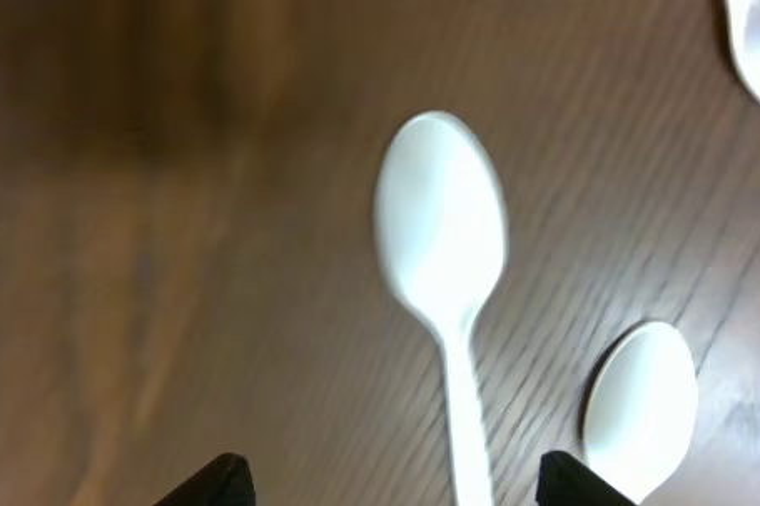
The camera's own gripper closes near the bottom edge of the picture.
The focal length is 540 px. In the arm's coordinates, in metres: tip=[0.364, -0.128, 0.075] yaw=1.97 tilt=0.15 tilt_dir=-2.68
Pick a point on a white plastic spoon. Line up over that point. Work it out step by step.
White plastic spoon: pixel (645, 389)
Going straight down, the gripper lands at: (389, 331)
Error right in the image ≈ 0.086 m
Error up in the image ≈ -0.018 m
Image right, in the arm's axes = (cos(yaw), sin(yaw)) = (cos(1.97), sin(1.97)) = (-0.389, 0.921)
Image up, in the arm's axes = (-sin(yaw), cos(yaw)) = (-0.921, -0.389)
Move = error right × image right + error up × image up = 0.086 × (-0.389, 0.921) + (-0.018) × (-0.921, -0.389) = (-0.017, 0.086) m
Target = tip + move = (0.364, -0.128) + (-0.017, 0.086) = (0.347, -0.042) m
Length of the move = √((-0.017)² + 0.086²) = 0.088 m
Lined up before the move (within 0.02 m)? 0.088 ≥ 0.02, so no
